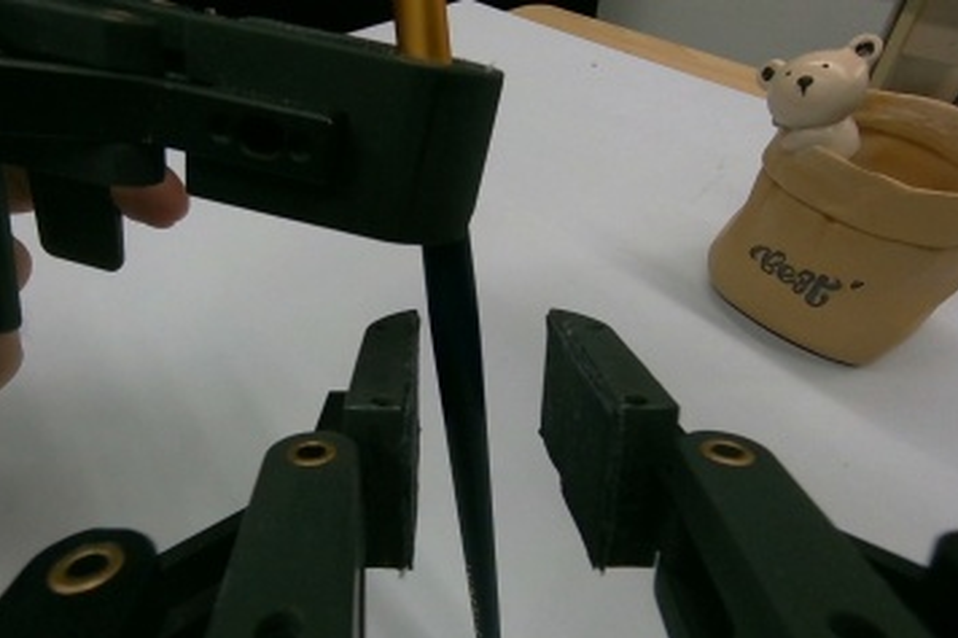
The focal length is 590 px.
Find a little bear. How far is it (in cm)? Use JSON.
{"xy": [816, 84], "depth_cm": 18.5}
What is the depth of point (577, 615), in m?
0.165
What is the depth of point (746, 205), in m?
0.229
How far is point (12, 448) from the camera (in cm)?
21.6
